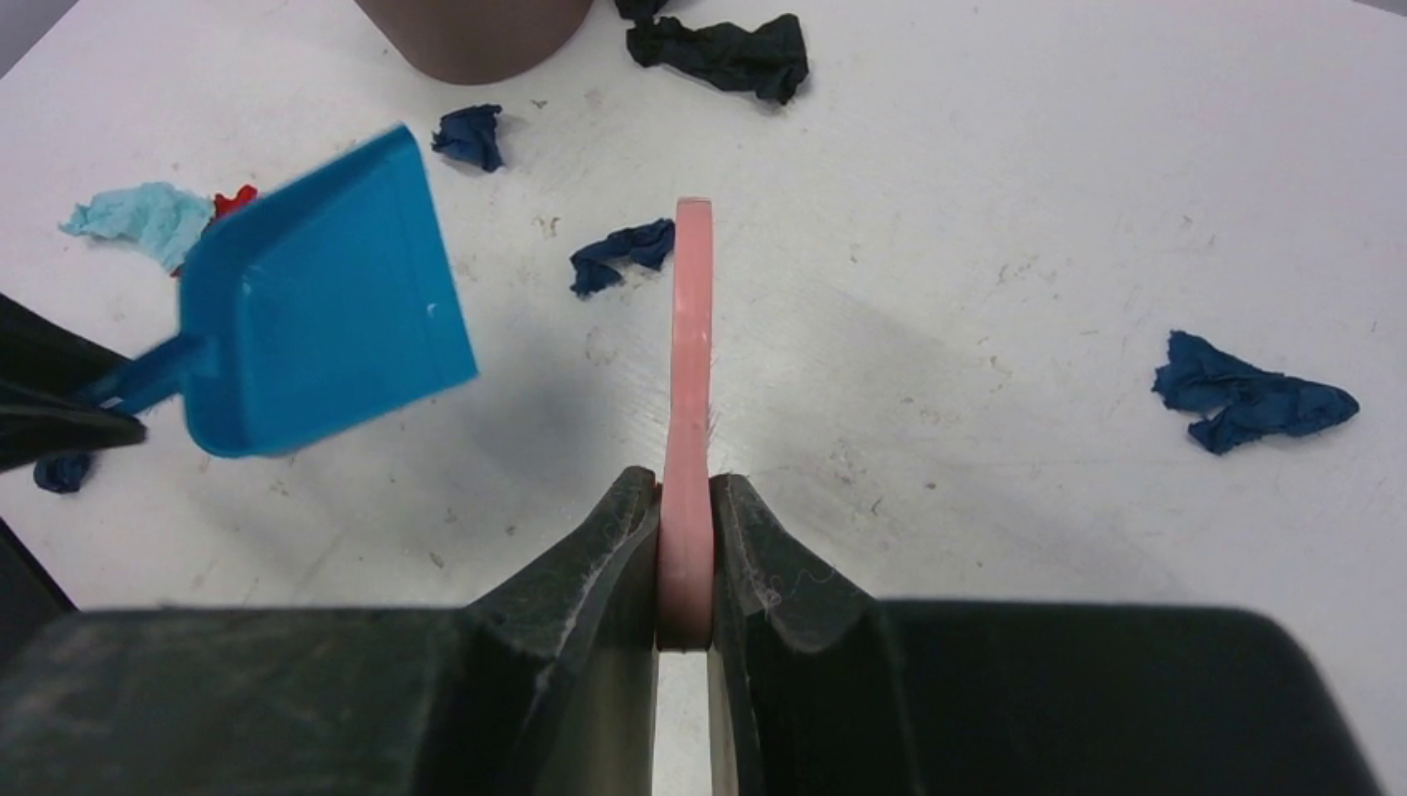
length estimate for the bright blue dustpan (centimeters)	15.8
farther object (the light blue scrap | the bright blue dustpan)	light blue scrap
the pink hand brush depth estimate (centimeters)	17.4
